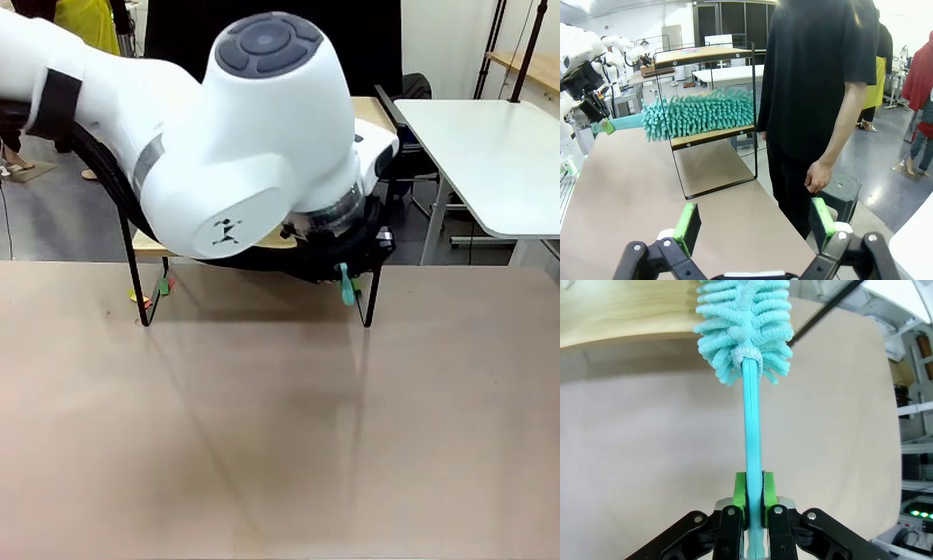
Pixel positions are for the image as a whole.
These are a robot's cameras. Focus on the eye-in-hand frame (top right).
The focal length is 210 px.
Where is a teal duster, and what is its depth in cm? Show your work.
Pixel: (700, 113)
Endpoints: (680, 97), (685, 136)
Span in pixels = √((685 - 680)² + (136 - 97)²) = 39 px
Real span ≈ 9.4 cm
Depth = focal length × real span / span in pixels = 210 × 9.4 / 39 = 50.6 cm
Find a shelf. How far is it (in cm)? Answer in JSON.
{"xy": [713, 135], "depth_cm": 47.8}
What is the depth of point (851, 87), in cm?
47.8
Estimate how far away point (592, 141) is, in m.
2.141
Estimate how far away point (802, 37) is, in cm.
51.2
